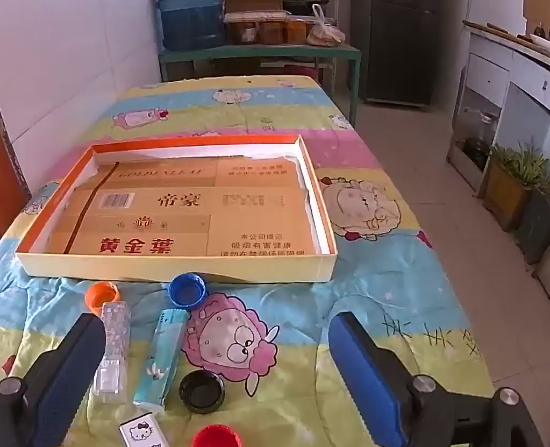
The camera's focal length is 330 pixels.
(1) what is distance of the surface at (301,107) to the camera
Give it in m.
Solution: 0.624 meters
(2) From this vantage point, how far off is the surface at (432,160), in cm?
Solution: 163.6 centimeters
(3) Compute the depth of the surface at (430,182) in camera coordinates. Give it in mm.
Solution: 1454 millimeters
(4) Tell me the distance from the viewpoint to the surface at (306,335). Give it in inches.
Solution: 9.5 inches
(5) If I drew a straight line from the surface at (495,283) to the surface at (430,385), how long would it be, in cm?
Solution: 119.2 centimeters
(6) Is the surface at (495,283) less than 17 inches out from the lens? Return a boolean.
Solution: False
